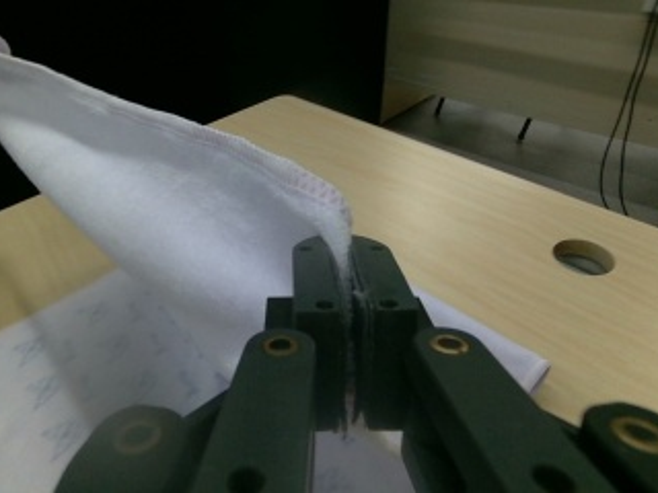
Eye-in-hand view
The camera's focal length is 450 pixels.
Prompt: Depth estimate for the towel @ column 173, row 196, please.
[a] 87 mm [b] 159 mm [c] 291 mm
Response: [b]

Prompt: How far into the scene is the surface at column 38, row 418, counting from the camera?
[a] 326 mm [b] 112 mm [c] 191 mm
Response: [a]

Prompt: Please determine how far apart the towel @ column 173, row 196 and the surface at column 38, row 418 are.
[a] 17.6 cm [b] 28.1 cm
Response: [b]

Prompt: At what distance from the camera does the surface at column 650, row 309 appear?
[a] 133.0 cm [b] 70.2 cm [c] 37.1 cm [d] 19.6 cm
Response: [c]

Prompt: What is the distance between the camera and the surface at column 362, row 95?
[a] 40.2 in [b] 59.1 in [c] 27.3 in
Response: [b]

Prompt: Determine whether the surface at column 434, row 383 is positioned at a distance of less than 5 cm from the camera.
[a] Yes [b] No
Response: [b]

